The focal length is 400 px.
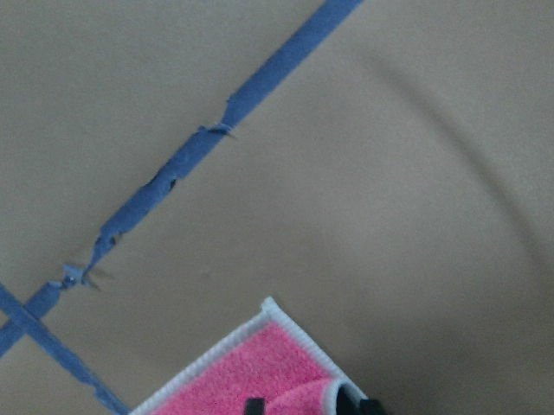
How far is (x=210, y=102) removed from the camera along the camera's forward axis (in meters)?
0.168

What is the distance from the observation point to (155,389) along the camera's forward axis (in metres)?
0.190

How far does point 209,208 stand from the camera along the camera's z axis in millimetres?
176

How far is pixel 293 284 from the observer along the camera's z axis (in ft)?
0.590

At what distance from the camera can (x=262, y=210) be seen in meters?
0.175

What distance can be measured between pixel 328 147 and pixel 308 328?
0.271ft

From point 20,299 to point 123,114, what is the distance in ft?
0.332

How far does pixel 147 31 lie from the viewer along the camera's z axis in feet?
0.540

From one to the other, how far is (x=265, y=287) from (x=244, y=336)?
0.083ft

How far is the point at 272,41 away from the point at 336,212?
0.075 meters

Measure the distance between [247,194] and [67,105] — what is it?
0.282 feet

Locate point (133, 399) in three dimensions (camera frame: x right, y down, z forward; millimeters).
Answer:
(-69, 93, 192)

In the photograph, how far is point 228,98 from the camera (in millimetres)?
167

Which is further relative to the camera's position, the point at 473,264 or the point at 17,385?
the point at 17,385

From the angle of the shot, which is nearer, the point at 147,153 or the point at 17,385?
the point at 147,153

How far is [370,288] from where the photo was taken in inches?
7.01

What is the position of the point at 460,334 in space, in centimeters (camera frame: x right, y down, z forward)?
(8.2, 5.7, 17.9)

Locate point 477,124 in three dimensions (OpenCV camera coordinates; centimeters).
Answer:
(8.2, -3.3, 16.4)

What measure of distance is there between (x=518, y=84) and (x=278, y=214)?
11.1 centimetres

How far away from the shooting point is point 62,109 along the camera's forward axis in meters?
0.172
